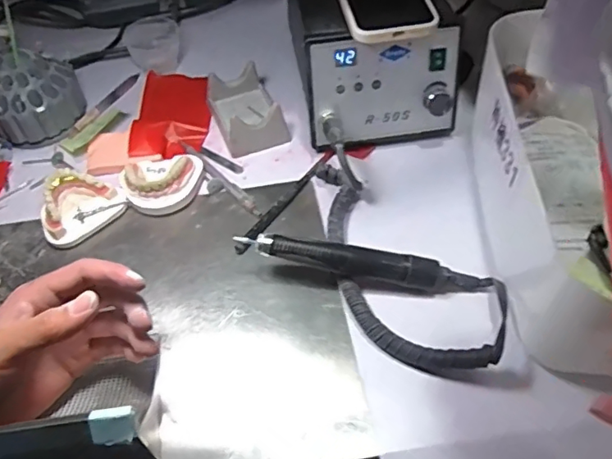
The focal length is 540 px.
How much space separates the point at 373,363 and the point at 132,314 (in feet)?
0.606

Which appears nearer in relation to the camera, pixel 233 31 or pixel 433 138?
pixel 433 138

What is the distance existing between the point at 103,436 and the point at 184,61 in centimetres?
46.5

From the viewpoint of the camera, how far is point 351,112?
52.9cm

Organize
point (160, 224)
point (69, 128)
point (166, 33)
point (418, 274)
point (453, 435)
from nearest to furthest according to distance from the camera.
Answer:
point (453, 435) → point (418, 274) → point (160, 224) → point (69, 128) → point (166, 33)

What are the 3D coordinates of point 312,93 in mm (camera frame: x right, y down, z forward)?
(6, -129, 517)

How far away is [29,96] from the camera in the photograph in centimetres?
53.5

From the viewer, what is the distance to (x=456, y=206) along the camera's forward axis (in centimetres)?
50.7

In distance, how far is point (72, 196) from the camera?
0.510m

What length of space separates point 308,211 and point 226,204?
0.078 m

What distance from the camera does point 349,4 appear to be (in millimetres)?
503

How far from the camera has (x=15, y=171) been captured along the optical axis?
0.557 meters

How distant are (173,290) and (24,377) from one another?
0.161 metres

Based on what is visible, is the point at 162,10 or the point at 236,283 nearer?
the point at 236,283

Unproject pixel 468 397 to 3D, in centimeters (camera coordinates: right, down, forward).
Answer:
(11.8, 12.2, 39.7)

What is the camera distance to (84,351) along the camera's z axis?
0.374 meters

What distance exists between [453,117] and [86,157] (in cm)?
37.6

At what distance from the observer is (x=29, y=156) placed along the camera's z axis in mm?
573

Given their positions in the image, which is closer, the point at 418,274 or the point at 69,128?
the point at 418,274

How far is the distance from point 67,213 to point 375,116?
307 millimetres

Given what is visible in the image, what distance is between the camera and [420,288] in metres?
0.442

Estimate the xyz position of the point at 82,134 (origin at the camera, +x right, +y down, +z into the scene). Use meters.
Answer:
(-0.246, -0.104, 0.591)

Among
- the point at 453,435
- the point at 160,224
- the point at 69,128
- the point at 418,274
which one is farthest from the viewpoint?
the point at 69,128
